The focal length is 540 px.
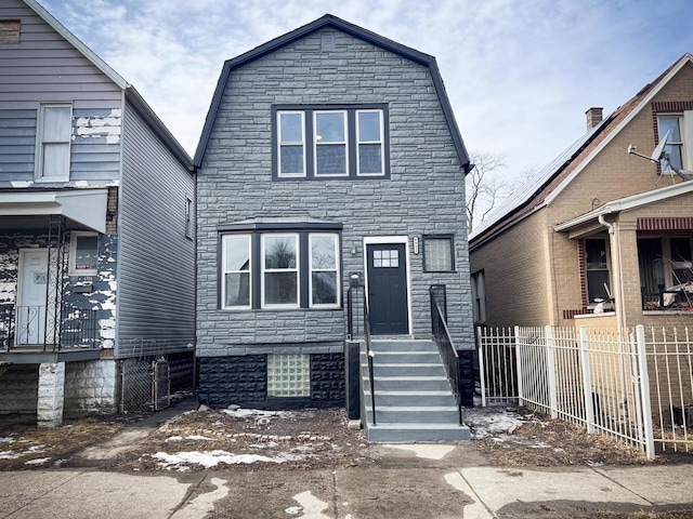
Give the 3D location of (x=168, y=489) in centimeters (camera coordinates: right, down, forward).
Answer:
(-196, 254, 594)

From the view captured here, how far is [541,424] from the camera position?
29.6ft

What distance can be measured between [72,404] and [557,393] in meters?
9.46

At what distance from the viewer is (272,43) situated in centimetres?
1195

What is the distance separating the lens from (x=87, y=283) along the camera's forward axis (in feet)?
36.9

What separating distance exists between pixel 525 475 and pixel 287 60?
31.9 ft

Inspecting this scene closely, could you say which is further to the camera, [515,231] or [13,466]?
[515,231]

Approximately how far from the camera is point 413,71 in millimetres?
12164

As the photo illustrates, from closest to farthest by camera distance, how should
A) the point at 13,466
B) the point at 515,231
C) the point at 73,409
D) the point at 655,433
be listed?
1. the point at 13,466
2. the point at 655,433
3. the point at 73,409
4. the point at 515,231

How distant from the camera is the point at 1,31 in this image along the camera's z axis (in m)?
11.8

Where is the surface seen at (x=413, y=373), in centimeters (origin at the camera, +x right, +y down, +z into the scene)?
(118, 203, 955)

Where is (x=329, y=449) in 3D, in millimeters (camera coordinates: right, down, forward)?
(-239, 2710, 7676)

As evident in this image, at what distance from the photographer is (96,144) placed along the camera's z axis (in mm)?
11523

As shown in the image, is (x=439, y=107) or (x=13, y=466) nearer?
(x=13, y=466)

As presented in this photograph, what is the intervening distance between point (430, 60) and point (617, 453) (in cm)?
876

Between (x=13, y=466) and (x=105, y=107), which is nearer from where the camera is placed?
(x=13, y=466)

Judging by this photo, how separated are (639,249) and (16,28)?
14.4 metres

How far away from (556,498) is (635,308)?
5498mm

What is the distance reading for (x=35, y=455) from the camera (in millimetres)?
7578

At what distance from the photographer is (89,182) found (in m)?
11.4

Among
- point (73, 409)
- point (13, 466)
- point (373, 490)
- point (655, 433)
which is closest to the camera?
point (373, 490)

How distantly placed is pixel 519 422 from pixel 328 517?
5370 millimetres

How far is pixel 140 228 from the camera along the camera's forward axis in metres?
12.8
